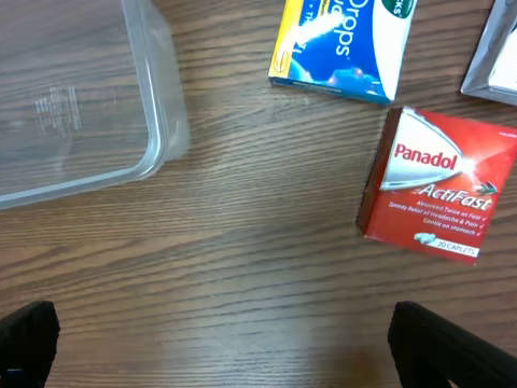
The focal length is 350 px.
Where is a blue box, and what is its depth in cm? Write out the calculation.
Pixel: (340, 47)
Edge pixels: (280, 30), (403, 53)
Span in the image = sqrt((403 - 280)^2 + (53 - 30)^2) = 125 px
Real span ≈ 7.6 cm
Distance from the camera = focal length * real span / span in the image = 350 * 7.6 / 125 = 21.3 cm
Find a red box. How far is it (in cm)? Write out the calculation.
Pixel: (445, 155)
Edge pixels: (420, 251), (457, 119)
Span in the image = sqrt((457 - 420)^2 + (251 - 119)^2) = 137 px
Real span ≈ 8.4 cm
Distance from the camera = focal length * real span / span in the image = 350 * 8.4 / 137 = 21.5 cm
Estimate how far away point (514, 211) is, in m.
0.235
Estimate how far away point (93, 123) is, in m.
0.289
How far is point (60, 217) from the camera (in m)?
0.306
